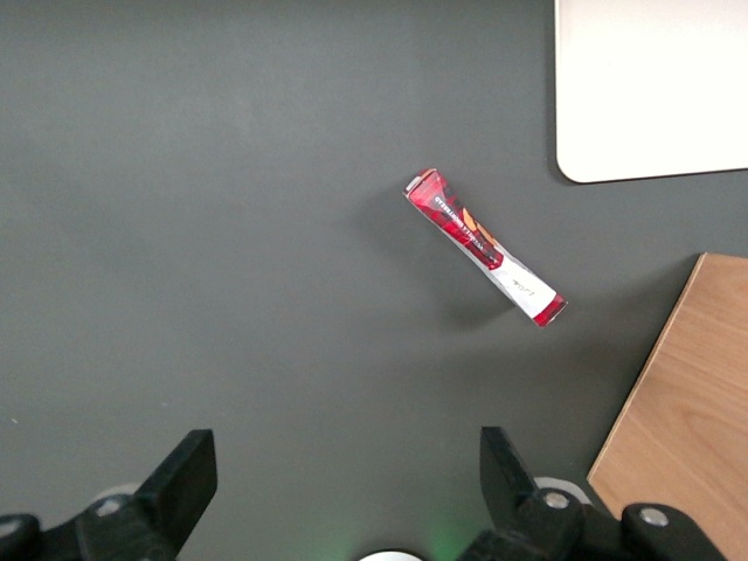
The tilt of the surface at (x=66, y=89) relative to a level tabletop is 0°.
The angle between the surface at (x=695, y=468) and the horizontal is 88°.
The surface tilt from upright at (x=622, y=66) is 90°.
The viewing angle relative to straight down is 11°.
